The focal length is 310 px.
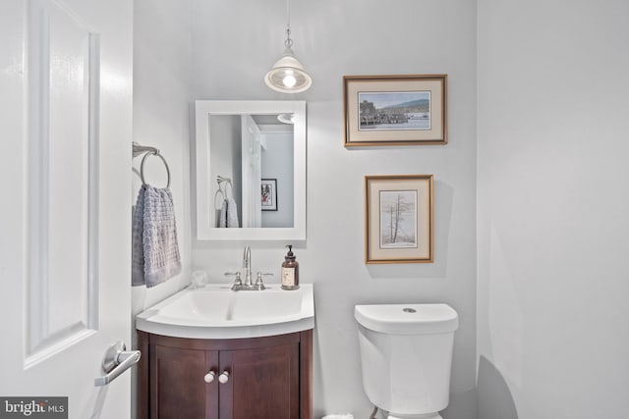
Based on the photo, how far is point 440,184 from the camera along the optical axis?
1.59 m

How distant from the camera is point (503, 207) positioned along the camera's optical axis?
138cm

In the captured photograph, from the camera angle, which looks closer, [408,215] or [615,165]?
[615,165]

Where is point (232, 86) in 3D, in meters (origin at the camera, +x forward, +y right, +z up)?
(1.60, -0.43, 0.64)

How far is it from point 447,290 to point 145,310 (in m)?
1.42

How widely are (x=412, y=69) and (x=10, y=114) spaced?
1600mm

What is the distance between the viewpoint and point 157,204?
1.16m

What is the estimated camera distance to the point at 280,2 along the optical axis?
62.7 inches

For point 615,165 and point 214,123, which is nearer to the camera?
point 615,165

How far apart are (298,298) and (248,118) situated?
37.5 inches

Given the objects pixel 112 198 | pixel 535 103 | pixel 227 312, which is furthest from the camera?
pixel 227 312

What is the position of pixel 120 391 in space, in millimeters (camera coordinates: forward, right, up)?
(694, -441, -413)

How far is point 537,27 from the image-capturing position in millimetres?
1163

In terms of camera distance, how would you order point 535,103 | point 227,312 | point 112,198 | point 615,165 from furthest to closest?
point 227,312
point 535,103
point 615,165
point 112,198

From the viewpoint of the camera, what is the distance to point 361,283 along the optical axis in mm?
1589

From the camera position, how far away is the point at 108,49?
663mm

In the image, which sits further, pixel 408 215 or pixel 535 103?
pixel 408 215

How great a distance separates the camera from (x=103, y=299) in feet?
2.10

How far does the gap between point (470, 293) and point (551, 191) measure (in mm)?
707

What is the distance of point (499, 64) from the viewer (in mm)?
1398

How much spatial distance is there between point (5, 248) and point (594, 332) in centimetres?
144

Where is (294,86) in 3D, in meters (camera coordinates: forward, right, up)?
(1.45, -0.10, 0.58)

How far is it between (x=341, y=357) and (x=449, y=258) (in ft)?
2.49
